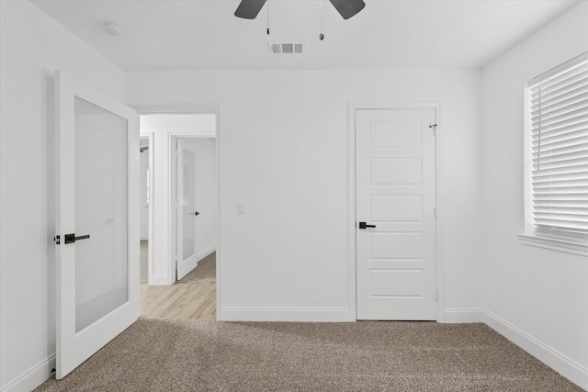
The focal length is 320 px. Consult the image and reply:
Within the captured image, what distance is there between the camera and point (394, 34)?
2.52 m

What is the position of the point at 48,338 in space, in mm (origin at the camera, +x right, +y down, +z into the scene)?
(-1711, 991, 2242)

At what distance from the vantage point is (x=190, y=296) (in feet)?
13.2

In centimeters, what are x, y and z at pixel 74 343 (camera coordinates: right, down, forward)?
(-157, 106, 230)

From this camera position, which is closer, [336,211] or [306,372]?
[306,372]

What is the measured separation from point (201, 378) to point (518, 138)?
3.08 m

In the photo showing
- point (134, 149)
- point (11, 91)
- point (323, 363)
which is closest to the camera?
point (11, 91)

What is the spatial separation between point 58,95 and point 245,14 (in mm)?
1455

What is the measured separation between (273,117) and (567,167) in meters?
2.39

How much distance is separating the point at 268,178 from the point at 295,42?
1255 mm

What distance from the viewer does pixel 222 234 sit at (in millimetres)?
3209

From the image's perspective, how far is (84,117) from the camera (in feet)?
8.09

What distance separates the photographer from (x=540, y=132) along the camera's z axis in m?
2.46

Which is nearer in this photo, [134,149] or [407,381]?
[407,381]

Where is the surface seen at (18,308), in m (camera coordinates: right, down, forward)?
(-1.72, 0.70, 2.01)

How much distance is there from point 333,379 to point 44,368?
6.46ft

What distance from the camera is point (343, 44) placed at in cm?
267

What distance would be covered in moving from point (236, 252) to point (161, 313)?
1103 mm

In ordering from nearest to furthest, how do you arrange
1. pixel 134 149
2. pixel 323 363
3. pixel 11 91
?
pixel 11 91, pixel 323 363, pixel 134 149

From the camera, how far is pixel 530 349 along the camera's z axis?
252cm

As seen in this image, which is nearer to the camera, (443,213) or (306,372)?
(306,372)

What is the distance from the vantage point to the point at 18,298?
2.01 meters

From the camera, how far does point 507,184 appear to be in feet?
9.24
